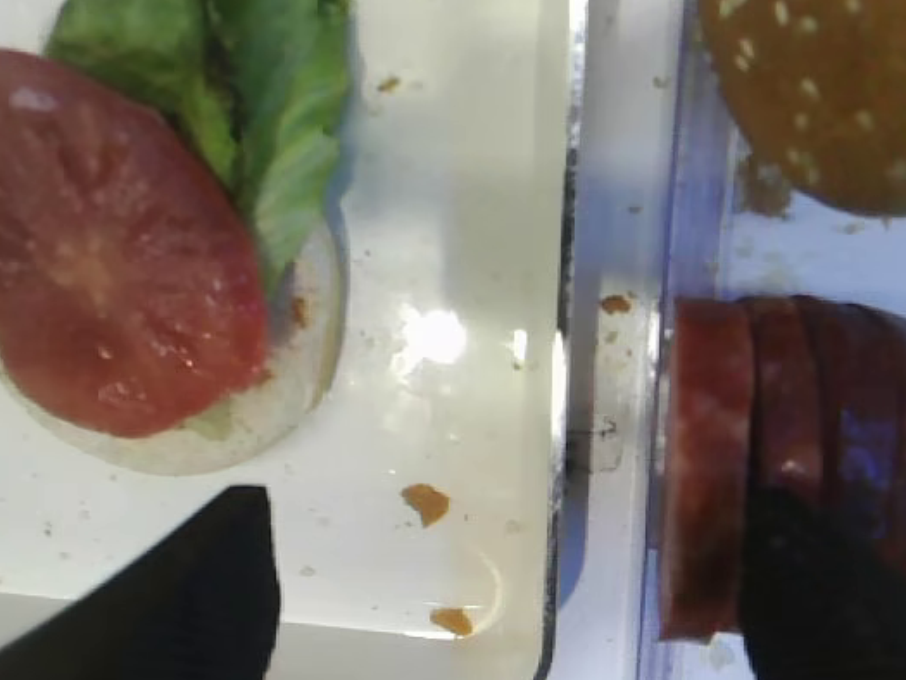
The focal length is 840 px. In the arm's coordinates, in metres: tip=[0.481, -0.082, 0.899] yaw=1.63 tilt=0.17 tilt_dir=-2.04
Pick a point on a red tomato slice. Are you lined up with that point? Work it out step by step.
Red tomato slice: at (109, 271)
Going straight down, the gripper lands at: (548, 394)
Error right in the picture ≈ -0.086 m
Error up in the picture ≈ 0.026 m
Picture right, in the arm's axes = (cos(yaw), sin(yaw)) = (cos(1.63), sin(1.63)) = (-0.059, 0.998)
Picture up, in the arm's axes = (-sin(yaw), cos(yaw)) = (-0.998, -0.059)
Move = error right · picture right + error up · picture up = -0.086 · (-0.059, 0.998) + 0.026 · (-0.998, -0.059) = (-0.021, -0.087) m
New position = tip + move = (0.481, -0.082) + (-0.021, -0.087) = (0.460, -0.169) m
Distance to move = √((-0.021)² + (-0.087)²) = 0.089 m
Lined up (within 0.02 m)? 0.089 ≥ 0.02, so no
